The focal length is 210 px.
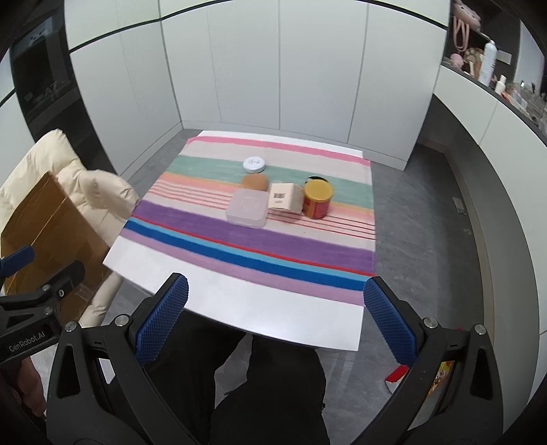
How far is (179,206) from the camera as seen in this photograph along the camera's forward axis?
461 mm

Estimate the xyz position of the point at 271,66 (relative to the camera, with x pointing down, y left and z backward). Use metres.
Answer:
(-0.901, 0.015, -1.039)

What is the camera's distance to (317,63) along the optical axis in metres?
0.947

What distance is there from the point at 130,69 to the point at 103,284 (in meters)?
1.345

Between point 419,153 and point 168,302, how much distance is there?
1932 millimetres

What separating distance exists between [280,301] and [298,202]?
0.615ft

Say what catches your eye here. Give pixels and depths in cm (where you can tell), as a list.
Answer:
- yellow lid (318, 189): 40.2 cm
- striped cloth (212, 236): 41.0 cm
- clear lidded plastic box (247, 208)
- cream carton (283, 199): 39.6 cm
- cluttered shelf (492, 72)
- white table (274, 308): 32.4 cm

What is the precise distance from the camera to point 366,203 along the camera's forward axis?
0.462 metres

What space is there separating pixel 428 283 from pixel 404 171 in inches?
32.21

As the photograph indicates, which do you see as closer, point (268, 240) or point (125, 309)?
point (268, 240)

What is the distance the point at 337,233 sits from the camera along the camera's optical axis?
0.412 metres

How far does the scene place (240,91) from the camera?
123.9 centimetres

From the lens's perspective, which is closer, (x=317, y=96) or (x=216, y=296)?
(x=216, y=296)

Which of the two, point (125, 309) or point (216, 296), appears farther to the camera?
point (125, 309)

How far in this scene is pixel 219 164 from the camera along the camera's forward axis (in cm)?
55.2

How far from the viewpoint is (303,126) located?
1.307m

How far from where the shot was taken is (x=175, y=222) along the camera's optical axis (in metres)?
0.432

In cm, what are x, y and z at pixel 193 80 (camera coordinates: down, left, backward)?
(-100.5, 60.2, -124.7)
